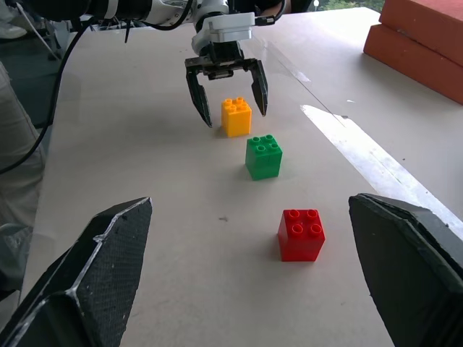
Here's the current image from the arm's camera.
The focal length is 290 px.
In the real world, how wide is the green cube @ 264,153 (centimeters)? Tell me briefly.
roughly 4.0 centimetres
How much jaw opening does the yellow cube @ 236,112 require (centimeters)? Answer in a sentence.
It measures about 3.8 centimetres.
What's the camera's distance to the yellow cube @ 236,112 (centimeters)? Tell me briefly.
35.2 centimetres or so.
